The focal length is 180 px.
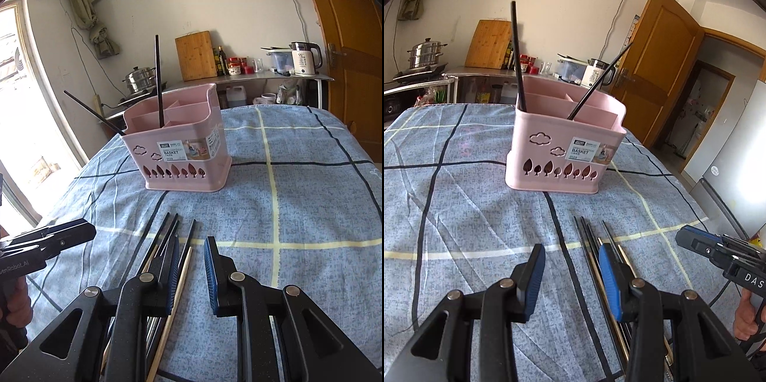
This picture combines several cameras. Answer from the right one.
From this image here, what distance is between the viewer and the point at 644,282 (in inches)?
2.93

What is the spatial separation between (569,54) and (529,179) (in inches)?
60.90

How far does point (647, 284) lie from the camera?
0.07 metres

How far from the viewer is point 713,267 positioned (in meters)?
0.24

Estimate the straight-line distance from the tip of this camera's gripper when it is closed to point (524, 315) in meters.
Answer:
0.07

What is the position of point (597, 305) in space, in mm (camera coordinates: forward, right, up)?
(154, 23, -114)

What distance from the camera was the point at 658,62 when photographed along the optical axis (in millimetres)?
1161

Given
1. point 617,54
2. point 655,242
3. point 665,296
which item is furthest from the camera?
point 617,54

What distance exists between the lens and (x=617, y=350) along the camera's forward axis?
0.395 ft

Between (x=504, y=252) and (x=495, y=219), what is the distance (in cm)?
4.2

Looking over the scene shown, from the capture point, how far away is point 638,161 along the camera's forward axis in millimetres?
441

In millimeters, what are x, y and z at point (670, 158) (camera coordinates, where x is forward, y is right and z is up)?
(3056, 1796, 630)

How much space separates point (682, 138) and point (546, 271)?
13.502 ft

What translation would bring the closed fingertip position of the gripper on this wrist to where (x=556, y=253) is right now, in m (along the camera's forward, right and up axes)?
(0.059, -0.016, -0.025)

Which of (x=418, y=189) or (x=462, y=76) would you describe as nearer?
(x=418, y=189)

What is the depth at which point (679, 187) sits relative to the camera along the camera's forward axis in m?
0.42

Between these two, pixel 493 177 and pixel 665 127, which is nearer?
pixel 493 177

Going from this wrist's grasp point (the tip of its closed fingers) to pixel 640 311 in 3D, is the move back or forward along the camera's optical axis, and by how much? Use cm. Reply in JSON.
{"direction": "back", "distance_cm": 7.1}

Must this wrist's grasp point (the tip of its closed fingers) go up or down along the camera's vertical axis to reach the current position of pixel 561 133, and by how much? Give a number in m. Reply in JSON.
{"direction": "up", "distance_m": 0.110}

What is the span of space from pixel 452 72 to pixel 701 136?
313.8 centimetres

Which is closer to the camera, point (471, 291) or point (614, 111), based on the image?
point (471, 291)

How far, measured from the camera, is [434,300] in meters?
0.10

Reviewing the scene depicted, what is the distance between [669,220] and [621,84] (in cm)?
135.3

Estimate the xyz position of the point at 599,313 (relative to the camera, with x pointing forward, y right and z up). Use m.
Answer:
(0.148, 0.025, -0.121)

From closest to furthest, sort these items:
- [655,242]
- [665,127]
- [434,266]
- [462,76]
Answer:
[434,266], [655,242], [462,76], [665,127]

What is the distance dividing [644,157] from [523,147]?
0.38m

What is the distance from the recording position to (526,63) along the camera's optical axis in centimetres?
113.2
